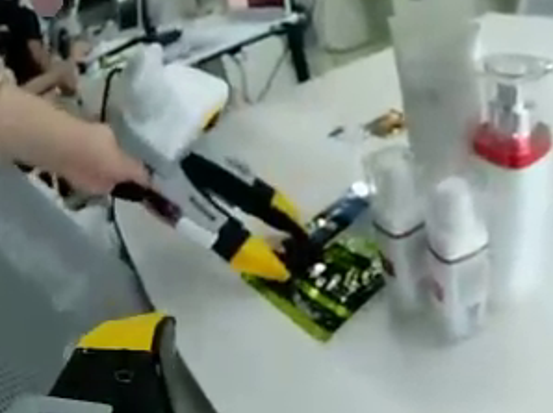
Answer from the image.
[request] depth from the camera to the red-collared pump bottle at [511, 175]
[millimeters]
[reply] 168 mm
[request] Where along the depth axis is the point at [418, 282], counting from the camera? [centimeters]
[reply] 22.5 cm
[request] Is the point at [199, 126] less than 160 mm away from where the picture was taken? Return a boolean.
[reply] false
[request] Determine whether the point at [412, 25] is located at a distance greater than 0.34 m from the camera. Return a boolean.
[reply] false
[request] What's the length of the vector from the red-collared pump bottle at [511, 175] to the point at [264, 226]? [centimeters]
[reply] 26.3 cm
